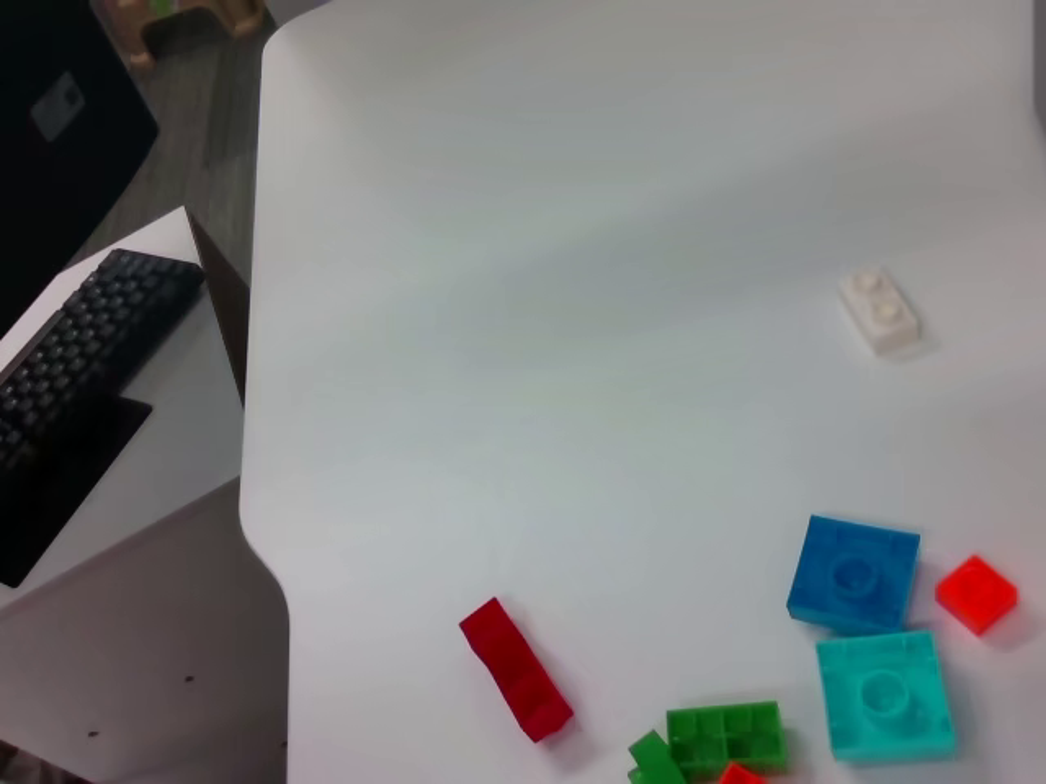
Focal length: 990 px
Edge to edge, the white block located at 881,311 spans 19 mm.
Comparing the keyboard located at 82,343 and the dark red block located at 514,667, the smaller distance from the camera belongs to the dark red block.
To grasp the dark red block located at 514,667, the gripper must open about 15 mm.
